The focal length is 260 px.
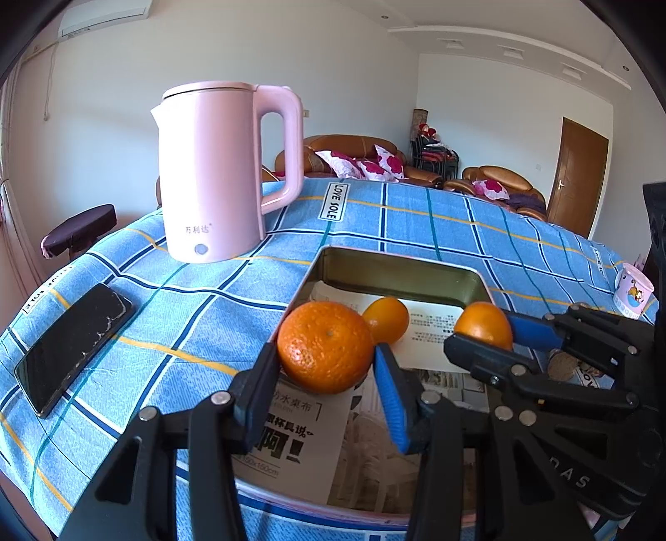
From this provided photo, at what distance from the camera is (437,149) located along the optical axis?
125.83 inches

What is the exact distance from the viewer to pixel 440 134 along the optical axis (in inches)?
135.57

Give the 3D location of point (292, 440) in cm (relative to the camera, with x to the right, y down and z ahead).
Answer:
(-1.8, 8.8, 12.3)

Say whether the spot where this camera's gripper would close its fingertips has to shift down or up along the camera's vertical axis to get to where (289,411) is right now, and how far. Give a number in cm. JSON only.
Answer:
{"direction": "down", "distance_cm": 4.1}

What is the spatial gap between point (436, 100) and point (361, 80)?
164.7 centimetres

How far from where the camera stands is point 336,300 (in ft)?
0.763

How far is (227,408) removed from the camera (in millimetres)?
71

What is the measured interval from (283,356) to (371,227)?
28.2 cm

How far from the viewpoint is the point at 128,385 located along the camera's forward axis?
13.2 cm

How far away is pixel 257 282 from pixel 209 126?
0.179 m

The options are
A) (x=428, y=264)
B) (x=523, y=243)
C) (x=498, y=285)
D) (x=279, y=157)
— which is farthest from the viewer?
(x=279, y=157)

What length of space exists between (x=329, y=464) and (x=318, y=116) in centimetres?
303.4

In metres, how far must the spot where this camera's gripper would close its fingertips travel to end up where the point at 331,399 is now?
0.043

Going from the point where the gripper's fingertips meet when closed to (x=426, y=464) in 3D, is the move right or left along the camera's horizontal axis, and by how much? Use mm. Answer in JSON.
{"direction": "right", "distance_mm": 27}

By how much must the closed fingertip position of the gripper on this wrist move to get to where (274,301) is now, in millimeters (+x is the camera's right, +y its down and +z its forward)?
(-46, -19, 97)

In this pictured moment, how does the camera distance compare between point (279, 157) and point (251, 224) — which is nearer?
point (251, 224)

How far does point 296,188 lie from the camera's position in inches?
12.23

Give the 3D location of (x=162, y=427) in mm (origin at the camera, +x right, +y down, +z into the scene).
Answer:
(-53, 46, 60)

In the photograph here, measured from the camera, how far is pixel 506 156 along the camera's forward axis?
111.31 inches

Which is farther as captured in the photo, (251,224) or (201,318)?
(251,224)

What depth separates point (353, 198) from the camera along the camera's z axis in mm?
390

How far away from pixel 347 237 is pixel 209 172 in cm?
19.4

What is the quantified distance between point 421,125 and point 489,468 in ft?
14.616

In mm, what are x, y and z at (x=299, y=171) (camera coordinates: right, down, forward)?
(-33, -143, 299)

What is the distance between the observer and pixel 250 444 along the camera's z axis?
6.6 centimetres

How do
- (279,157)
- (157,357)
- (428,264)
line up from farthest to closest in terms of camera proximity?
(279,157) > (428,264) > (157,357)

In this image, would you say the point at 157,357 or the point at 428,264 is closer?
the point at 157,357
